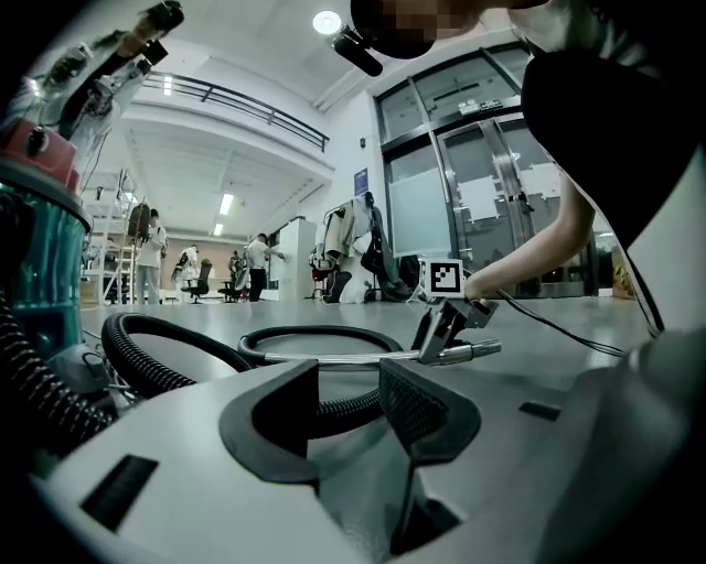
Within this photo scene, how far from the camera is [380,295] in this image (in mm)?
2274

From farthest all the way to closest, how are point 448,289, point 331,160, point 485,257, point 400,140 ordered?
point 331,160 > point 400,140 > point 485,257 > point 448,289

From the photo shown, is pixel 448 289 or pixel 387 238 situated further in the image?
pixel 387 238

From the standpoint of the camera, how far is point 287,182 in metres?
3.006

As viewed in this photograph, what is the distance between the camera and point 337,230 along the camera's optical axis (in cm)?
224.8

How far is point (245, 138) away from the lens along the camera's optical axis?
1874 millimetres

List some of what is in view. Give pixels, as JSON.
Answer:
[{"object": "hose", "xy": [140, 357]}]

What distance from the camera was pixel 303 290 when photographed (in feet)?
9.897

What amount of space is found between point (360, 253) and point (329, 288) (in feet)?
1.937

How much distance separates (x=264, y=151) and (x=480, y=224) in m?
3.338

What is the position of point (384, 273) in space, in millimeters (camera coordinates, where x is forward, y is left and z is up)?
(2067, -404, 54)

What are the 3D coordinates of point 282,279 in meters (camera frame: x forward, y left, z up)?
(3.313, 1.439, -0.026)

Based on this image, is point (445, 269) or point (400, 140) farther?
point (400, 140)

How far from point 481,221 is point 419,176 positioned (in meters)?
1.109

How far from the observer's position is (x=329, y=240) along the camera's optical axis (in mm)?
2250

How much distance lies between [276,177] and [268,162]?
49.5 centimetres

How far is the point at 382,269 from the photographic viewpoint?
2065mm

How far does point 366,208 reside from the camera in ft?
7.175
